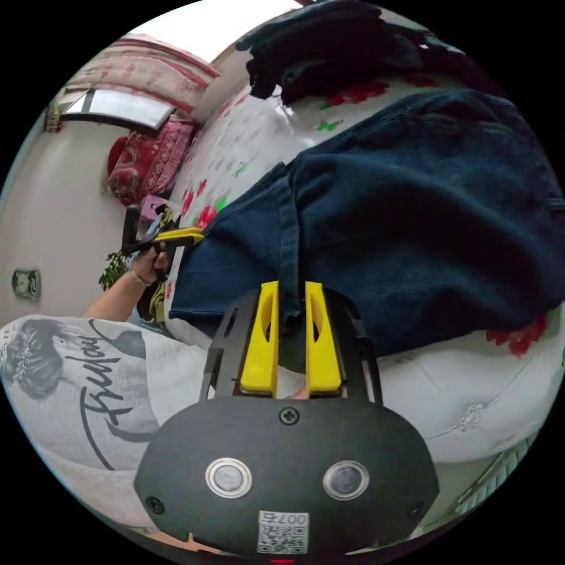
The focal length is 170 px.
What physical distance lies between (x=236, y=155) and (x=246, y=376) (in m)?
0.57

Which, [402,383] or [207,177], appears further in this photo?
[207,177]

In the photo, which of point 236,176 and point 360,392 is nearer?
point 360,392

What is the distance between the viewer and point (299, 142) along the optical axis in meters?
0.24

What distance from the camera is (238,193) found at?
0.33 meters

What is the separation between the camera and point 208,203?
0.45 metres

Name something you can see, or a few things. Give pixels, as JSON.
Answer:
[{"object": "dark clothes", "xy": [341, 47]}, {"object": "bed", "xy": [471, 394]}, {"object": "jeans", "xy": [412, 218]}]

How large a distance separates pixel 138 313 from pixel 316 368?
0.95 meters

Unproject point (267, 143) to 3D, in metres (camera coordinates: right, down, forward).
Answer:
(-0.040, -0.341, 0.302)

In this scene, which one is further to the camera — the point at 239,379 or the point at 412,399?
the point at 412,399

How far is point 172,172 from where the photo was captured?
42.36 inches

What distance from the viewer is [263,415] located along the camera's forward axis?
0.04 metres

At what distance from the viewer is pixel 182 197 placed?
0.76 m

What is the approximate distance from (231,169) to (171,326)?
0.58 metres

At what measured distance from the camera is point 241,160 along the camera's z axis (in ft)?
1.19

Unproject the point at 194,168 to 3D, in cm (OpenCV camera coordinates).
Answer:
(-54.5, -72.7, 75.8)

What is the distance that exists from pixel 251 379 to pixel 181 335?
513 mm

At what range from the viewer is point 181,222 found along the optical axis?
2.089ft
